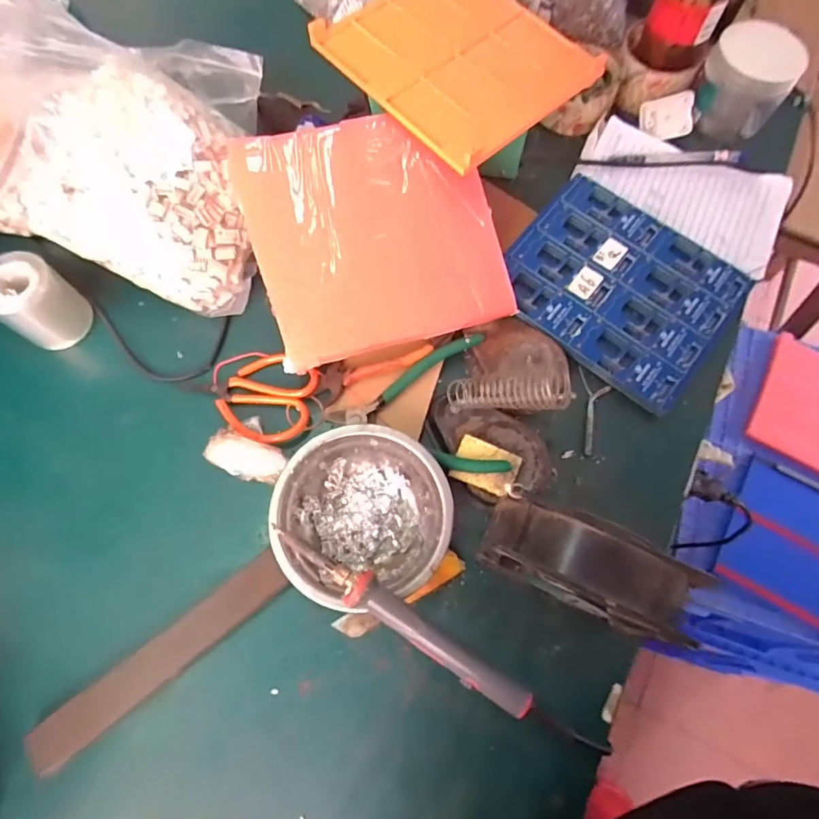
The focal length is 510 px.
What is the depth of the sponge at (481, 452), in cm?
39.7
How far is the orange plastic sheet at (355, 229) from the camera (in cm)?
41.0
